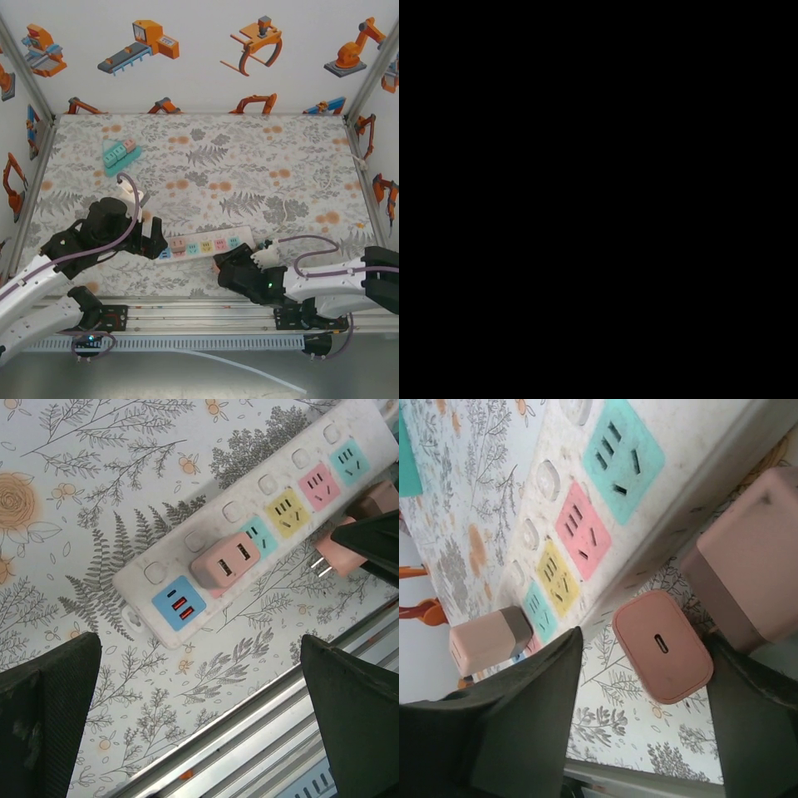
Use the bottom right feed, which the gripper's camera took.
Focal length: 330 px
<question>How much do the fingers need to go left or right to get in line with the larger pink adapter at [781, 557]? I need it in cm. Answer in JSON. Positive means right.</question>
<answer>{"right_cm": 3.8}</answer>
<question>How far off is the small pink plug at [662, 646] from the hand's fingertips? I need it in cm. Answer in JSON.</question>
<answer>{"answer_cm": 2.9}</answer>
